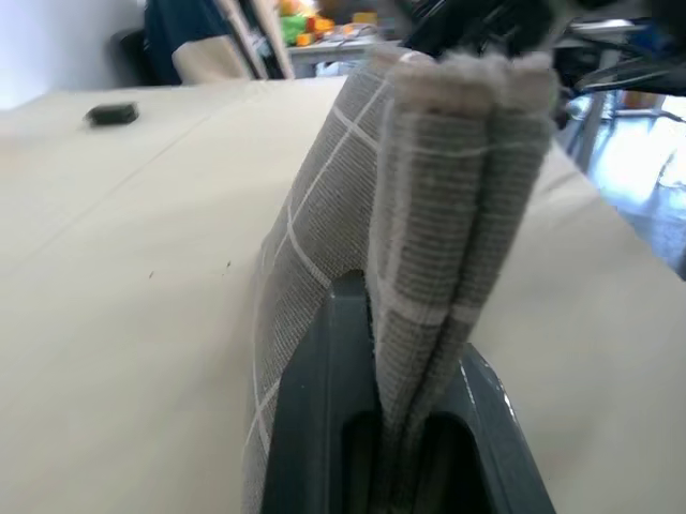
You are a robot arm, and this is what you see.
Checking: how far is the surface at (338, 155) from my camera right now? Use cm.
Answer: 10.6 centimetres
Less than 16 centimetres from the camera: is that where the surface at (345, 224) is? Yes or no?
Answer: yes
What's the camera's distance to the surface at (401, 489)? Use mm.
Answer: 64 millimetres
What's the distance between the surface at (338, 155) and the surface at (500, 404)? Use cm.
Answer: 7.0 centimetres
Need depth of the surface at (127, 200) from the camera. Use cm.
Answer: 37.4 centimetres
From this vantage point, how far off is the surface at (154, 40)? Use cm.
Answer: 87.1 centimetres
